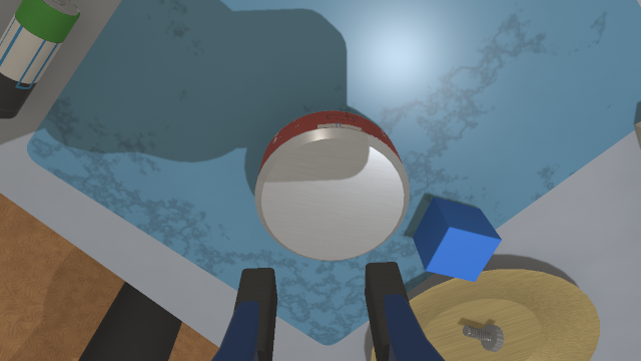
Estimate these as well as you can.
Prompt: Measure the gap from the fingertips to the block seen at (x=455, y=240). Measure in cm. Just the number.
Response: 12.4

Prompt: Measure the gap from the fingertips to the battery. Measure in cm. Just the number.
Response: 17.6

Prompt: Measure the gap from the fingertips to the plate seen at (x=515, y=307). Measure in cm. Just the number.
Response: 22.9

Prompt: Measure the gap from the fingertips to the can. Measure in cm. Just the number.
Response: 8.2

